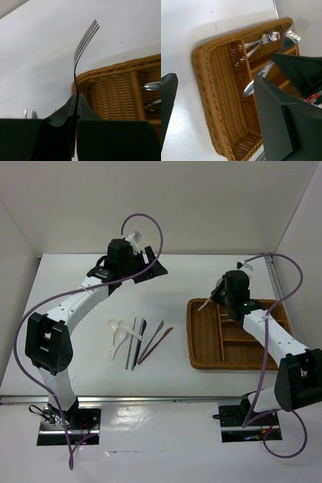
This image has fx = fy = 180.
What's the distance from the claw tips to the tray at 221,84, in m?
0.295 m
